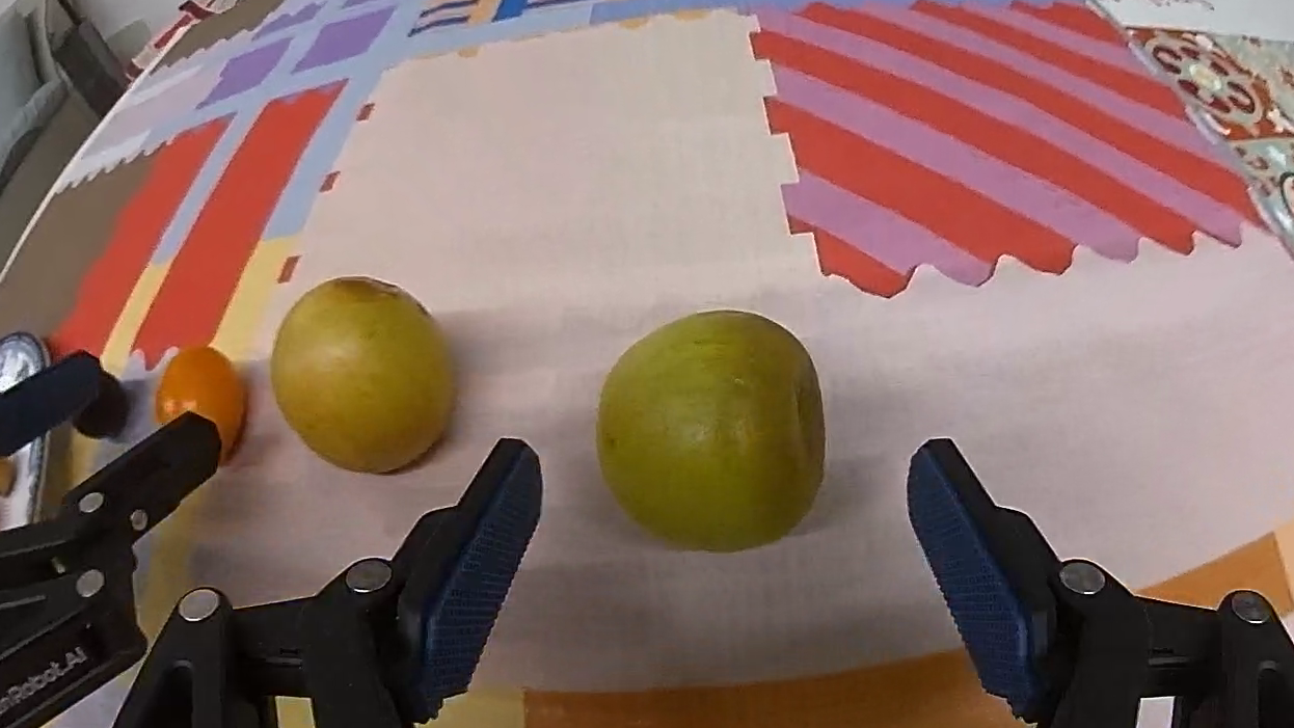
In this picture, how far from the camera is the green fruit?
Answer: around 10.7 centimetres
check: width of the green fruit < 7 centimetres?
Answer: yep
